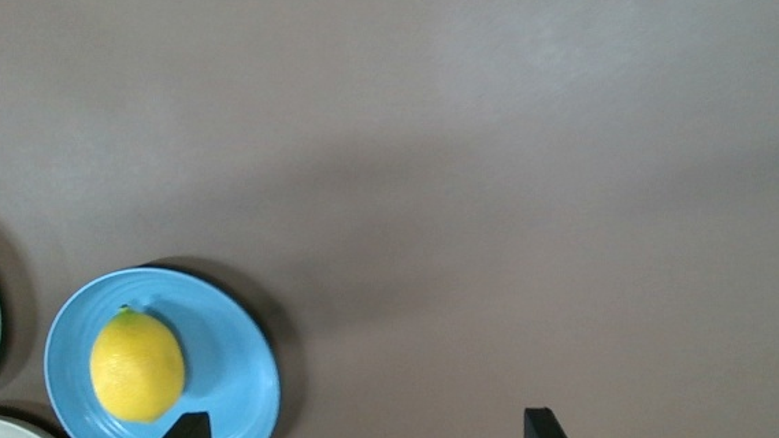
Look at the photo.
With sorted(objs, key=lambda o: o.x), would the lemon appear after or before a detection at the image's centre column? Before.
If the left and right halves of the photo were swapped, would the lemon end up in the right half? Yes.
